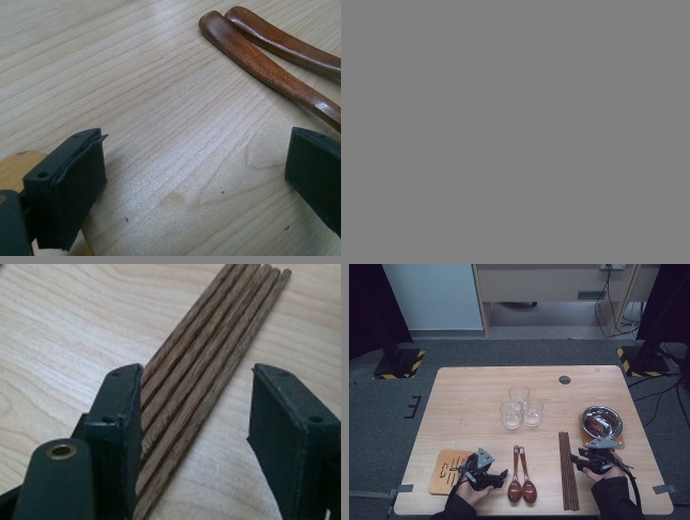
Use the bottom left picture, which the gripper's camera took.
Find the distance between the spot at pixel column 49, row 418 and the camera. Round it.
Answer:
16 centimetres
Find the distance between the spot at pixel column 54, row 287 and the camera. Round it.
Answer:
19 centimetres
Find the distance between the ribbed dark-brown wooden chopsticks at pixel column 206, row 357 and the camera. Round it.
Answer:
16 centimetres
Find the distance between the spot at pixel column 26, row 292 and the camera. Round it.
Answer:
19 centimetres
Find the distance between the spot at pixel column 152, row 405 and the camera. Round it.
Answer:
15 centimetres
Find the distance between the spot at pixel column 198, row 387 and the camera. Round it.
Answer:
15 centimetres
